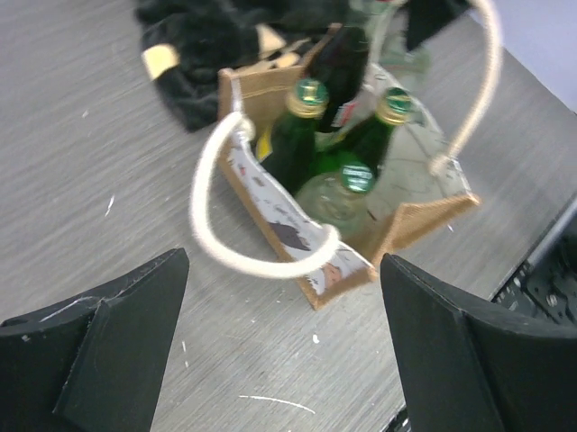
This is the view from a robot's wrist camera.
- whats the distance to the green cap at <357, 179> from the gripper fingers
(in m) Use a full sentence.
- From the fingertips, the distance to the green cap at <357, 179> comes to 0.134 metres.
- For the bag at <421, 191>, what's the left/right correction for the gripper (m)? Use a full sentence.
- Relative to the jaws, the side-to-side position of the bag at <421, 191> is 0.134 metres right.
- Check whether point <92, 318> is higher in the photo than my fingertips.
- No.
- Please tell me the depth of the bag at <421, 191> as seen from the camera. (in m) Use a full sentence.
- The picture puts the bag at <421, 191> at a depth of 0.352 metres.
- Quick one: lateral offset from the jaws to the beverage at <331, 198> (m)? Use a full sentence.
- Taken left-right from the claw, the beverage at <331, 198> is located 0.036 metres right.
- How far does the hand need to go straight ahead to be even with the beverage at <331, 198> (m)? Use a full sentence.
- The approach-axis offset between the TCP and the beverage at <331, 198> is 0.114 metres.
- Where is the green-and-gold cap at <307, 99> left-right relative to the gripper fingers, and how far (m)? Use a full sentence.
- Centering the tool tip on the green-and-gold cap at <307, 99> calls for a sideways translation of 0.016 metres right.
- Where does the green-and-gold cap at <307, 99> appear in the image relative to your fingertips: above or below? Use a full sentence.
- The green-and-gold cap at <307, 99> appears above the fingertips in the image.
